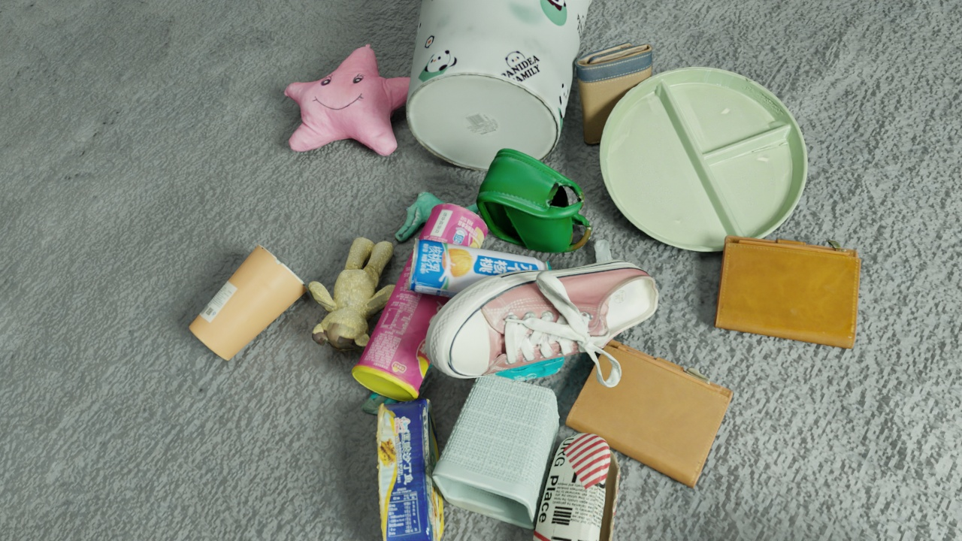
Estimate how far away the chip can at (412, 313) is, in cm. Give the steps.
Edges: (468, 210), (379, 394)
Physical size across the line of sight ≈ 21.9 cm
Apparent size = √((468 − 379)² + (394 − 210)²) = 204 px
Focal length ≈ 690 px
Distance from the camera = focal length × physical size ÷ apparent size = 690 × 21.9 ÷ 204 = 74.1 cm
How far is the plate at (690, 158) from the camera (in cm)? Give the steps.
Edges: (598, 156), (806, 156)
Physical size across the line of sight ≈ 23.8 cm
Apparent size = 806 − 598 = 208 px
Distance from the camera = focal length × physical size ÷ apparent size = 690 × 23.8 ÷ 208 = 79.0 cm
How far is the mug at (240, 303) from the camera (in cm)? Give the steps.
Edges: (284, 264), (210, 349)
Physical size across the line of sight ≈ 13.0 cm
Apparent size = √((284 − 210)² + (349 − 264)²) = 113 px
Distance from the camera = focal length × physical size ÷ apparent size = 690 × 13.0 ÷ 113 = 79.4 cm
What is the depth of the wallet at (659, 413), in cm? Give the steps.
Edges: (588, 376), (714, 439)
Physical size across the line of sight ≈ 13.7 cm
Apparent size = √((714 − 588)² + (439 − 376)²) = 141 px
Distance from the camera = focal length × physical size ÷ apparent size = 690 × 13.7 ÷ 141 = 67.0 cm
